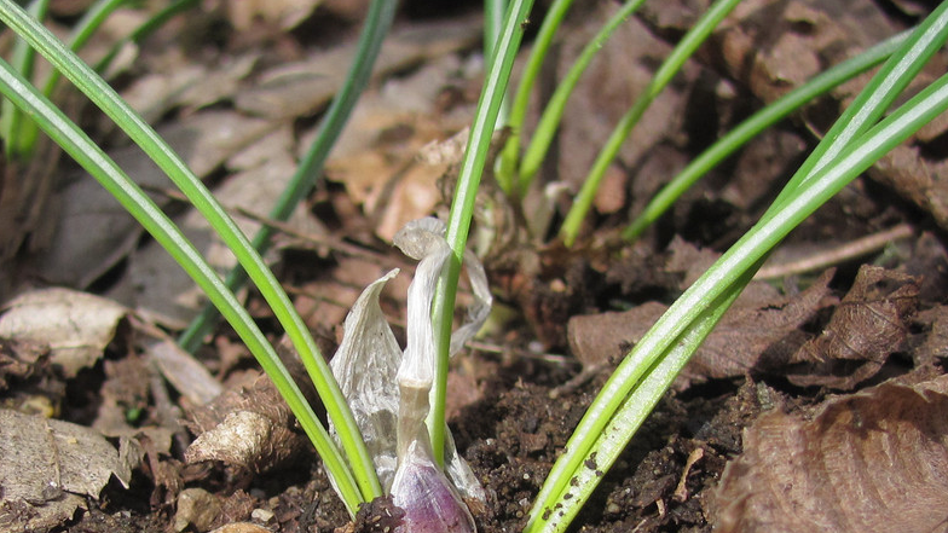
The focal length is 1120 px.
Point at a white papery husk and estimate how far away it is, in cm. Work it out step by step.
Pixel: (414, 368)
Opposite edges: (399, 504), (416, 220)
Apparent size = √((416 - 399)² + (504 - 220)²) = 285 px
Actual size ≈ 3.3 cm
Depth = focal length · actual size / apparent size = 1120 · 3.3 / 285 = 13.0 cm
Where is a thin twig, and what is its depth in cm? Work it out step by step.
Pixel: (836, 253)
Opposite edges: (755, 278), (913, 229)
Apparent size = √((913 - 755)² + (278 - 229)²) = 165 px
Actual size ≈ 2.5 cm
Depth = focal length · actual size / apparent size = 1120 · 2.5 / 165 = 17.0 cm
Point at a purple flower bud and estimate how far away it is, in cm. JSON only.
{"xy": [429, 505], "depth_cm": 12.5}
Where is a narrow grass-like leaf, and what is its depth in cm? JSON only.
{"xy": [814, 91], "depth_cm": 15.4}
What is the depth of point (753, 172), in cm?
19.1
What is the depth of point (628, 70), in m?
0.201
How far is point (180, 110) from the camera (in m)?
0.220
